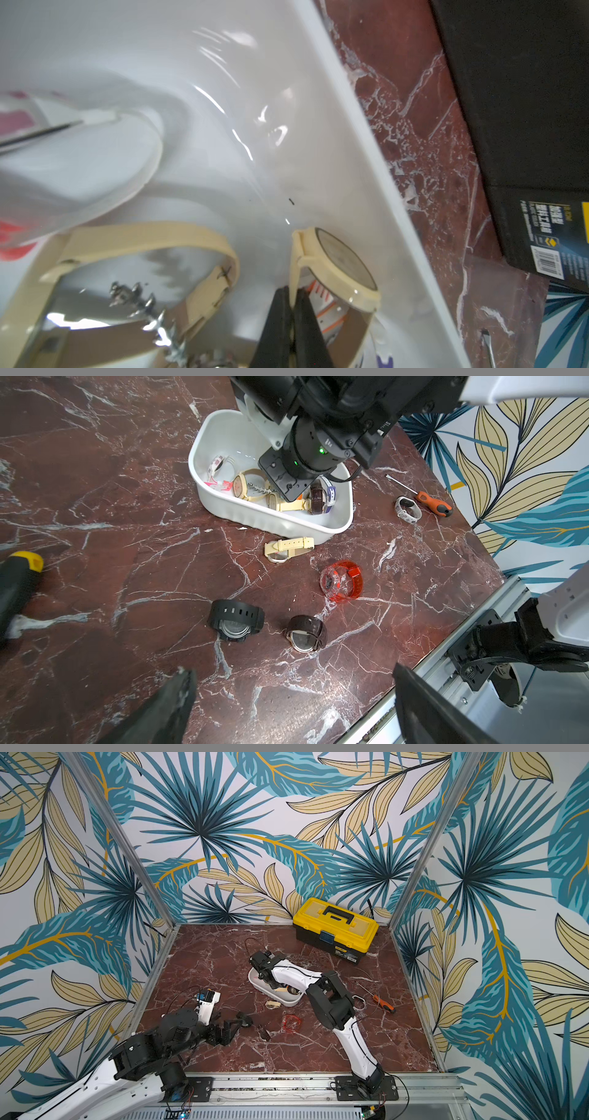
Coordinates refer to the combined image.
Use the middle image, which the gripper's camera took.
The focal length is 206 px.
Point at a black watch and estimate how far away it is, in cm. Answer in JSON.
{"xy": [235, 620], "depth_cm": 20.8}
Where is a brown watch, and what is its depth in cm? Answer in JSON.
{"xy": [306, 632], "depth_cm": 26.4}
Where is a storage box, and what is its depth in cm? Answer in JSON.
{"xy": [255, 516], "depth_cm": 29.1}
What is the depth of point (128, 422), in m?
0.321
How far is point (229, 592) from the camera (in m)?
0.279
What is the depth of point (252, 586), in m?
0.293
